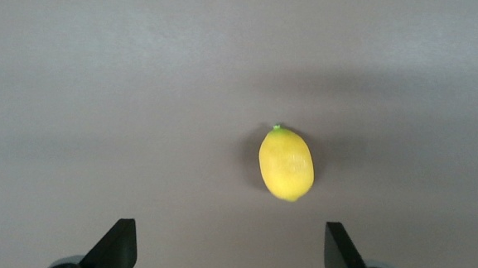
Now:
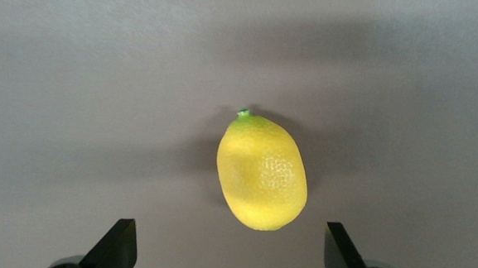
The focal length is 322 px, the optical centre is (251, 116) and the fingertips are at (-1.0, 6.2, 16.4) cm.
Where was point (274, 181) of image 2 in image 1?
[295, 167]
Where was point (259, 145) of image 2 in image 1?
[287, 145]
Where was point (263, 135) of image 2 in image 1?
[289, 139]
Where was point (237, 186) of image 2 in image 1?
[272, 168]
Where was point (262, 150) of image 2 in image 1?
[288, 148]
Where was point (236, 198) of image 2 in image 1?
[270, 176]
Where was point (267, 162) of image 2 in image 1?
[291, 155]
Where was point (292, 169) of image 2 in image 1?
[305, 161]
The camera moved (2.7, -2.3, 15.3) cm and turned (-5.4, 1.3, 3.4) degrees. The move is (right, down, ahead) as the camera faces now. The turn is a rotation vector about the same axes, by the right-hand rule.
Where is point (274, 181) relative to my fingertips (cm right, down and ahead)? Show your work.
In image 1: (295, 167)
Lens distortion: small
With the camera's turn undone = (295, 167) rotated by (5.4, -1.3, -3.4) degrees = (289, 134)
Shift in y = 134 - 181 = -47 px
Pixels from centre = 134 - 116 = 18 px
Depth = (focal length * move down - pixels from centre * move ahead) / shift = (322 * (-2.3) - 18 * 15.3) / (-47) = (-740.6 - 275.4) / (-47) = -1016 / (-47) = 21.6 cm
Right of the camera = (x - centre x) * depth / focal length = (274 - 251) * 21.6 / 322 = 1.5 cm
Down from the camera = (y - centre y) * depth / focal length = (181 - 116) * 21.6 / 322 = 4.4 cm
Offset = (right, down, depth) - fingertips = (1.5, 4.4, 21.6) - (-1.0, 6.2, 16.4) = (2.5, -1.8, 5.2) cm
If I closed now, would that point be between the fingertips? no
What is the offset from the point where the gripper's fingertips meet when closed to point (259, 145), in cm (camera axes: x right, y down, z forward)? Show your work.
In image 1: (287, 145)
Lens distortion: small
With the camera's turn undone = (287, 145) rotated by (5.4, -1.3, -3.4) degrees = (280, 113)
Shift in y = 113 - 145 = -32 px
Pixels from centre = 113 - 116 = -3 px
Depth = (focal length * move down - pixels from centre * move ahead) / shift = (322 * (-2.3) - (-3) * 15.3) / (-32) = (-740.6 - (-45.9)) / (-32) = -694.7 / (-32) = 21.7 cm
Right of the camera = (x - centre x) * depth / focal length = (259 - 251) * 21.7 / 322 = 0.5 cm
Down from the camera = (y - centre y) * depth / focal length = (145 - 116) * 21.7 / 322 = 2.0 cm
Offset = (right, down, depth) - fingertips = (0.5, 2.0, 21.7) - (-1.0, 6.2, 16.4) = (1.5, -4.2, 5.3) cm
If I closed now, would that point be between the fingertips? no
